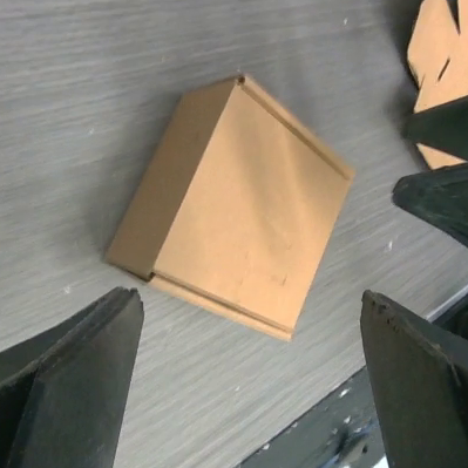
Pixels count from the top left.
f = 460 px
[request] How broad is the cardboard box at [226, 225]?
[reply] approx. 11.1 centimeters
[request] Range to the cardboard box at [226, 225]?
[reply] approx. 23.3 centimeters
